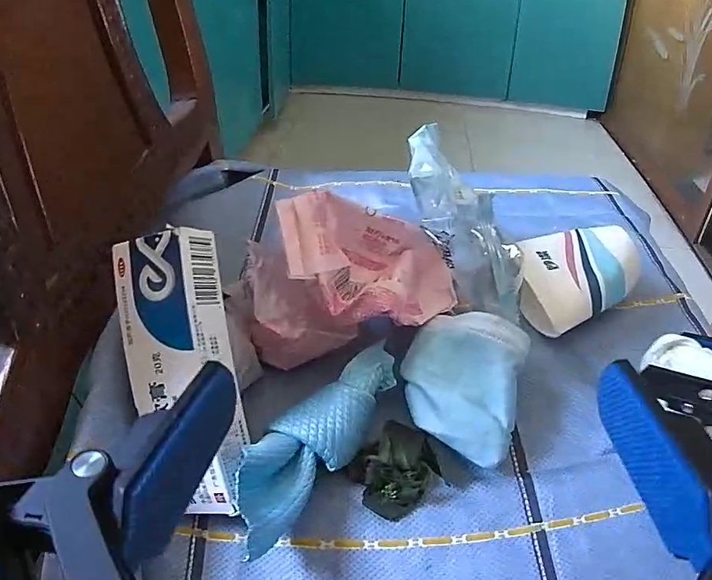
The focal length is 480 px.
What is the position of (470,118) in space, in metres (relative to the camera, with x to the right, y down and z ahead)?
(0.413, -0.623, 1.636)

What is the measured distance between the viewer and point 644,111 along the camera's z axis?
134.6cm

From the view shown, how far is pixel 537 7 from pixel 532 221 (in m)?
1.49

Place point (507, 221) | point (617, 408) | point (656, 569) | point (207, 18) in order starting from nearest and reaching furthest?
point (617, 408) < point (656, 569) < point (507, 221) < point (207, 18)

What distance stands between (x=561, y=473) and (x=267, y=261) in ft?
0.63

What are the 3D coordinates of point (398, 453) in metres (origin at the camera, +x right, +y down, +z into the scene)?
(0.019, 0.080, 0.224)

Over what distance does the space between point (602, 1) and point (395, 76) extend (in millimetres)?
857

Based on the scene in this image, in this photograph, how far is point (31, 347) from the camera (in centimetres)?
17.3

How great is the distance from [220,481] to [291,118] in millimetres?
1573

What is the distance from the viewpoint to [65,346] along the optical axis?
0.640 ft

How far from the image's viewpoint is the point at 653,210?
122.3 centimetres

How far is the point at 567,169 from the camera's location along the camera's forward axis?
1.39m

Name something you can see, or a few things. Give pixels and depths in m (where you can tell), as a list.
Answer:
- knotted blue cloth (309, 444): 0.218 m
- pink bag (348, 280): 0.245 m
- clear plastic bag (458, 217)
- paper cup (579, 276): 0.284 m
- medicine box (177, 327): 0.206 m
- glass sliding door (708, 6)

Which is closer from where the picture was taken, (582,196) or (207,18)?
(582,196)

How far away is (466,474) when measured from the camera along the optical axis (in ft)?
0.75

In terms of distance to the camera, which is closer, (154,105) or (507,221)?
(154,105)

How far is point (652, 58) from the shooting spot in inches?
49.25

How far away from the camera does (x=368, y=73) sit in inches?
66.46
